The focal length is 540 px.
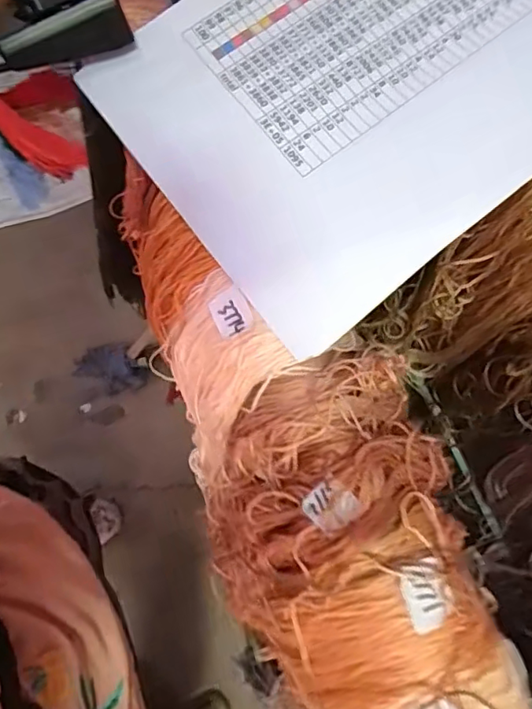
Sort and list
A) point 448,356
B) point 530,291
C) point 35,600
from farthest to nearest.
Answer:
1. point 448,356
2. point 35,600
3. point 530,291

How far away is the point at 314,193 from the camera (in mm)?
283

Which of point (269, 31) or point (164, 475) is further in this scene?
point (164, 475)

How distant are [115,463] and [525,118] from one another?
1131 millimetres

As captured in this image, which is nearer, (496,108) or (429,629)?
(429,629)

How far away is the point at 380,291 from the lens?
27.5cm

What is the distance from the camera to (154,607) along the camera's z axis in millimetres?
1139

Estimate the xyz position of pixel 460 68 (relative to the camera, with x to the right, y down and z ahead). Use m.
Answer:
(0.109, -0.164, 0.287)

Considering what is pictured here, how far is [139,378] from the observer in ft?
4.145

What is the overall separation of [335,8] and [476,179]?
5.23 inches

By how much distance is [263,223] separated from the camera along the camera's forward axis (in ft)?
0.928

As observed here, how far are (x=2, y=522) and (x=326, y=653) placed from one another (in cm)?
23.9

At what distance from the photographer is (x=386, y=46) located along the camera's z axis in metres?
0.291

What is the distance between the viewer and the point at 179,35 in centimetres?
28.3

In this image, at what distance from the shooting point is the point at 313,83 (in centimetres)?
28.6

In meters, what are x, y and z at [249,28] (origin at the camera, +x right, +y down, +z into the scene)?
(-0.010, -0.195, 0.288)

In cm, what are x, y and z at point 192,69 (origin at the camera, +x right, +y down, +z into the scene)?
(-4.3, -16.8, 28.5)

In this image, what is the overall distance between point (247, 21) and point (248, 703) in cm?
114.2

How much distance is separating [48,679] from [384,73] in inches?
15.78

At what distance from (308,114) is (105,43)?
0.121 metres

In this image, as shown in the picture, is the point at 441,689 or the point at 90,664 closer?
the point at 441,689

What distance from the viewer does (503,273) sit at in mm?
320

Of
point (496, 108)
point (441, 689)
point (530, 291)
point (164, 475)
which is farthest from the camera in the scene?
point (164, 475)
